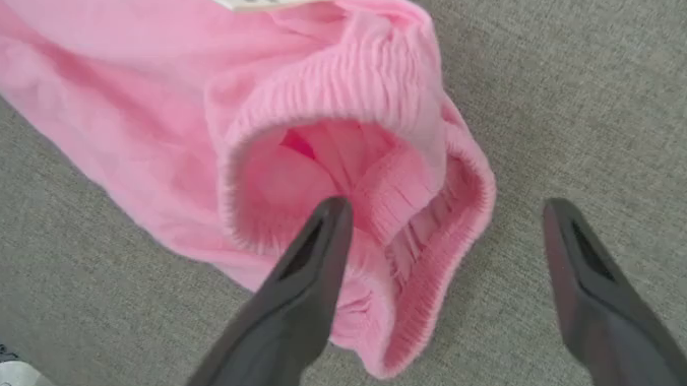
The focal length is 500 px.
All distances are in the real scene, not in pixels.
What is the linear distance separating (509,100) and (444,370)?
102 millimetres

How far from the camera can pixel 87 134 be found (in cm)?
19.3

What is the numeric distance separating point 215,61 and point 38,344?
0.162 m

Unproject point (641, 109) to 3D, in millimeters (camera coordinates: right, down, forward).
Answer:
(106, -29, 162)

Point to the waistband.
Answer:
(370, 78)

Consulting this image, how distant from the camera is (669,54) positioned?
0.522ft

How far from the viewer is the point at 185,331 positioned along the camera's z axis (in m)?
0.218

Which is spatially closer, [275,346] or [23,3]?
[275,346]

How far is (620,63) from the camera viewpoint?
0.536 feet

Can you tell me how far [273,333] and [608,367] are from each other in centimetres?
5.0

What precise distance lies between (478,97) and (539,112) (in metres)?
0.023

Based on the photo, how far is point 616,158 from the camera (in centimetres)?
16.5

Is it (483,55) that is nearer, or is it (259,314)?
(259,314)

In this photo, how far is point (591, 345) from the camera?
0.079m

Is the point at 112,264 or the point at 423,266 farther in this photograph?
the point at 112,264

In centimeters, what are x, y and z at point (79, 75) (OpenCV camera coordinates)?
(-9.2, -4.2, 19.6)

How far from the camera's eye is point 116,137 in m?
0.188

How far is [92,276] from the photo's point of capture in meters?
0.229
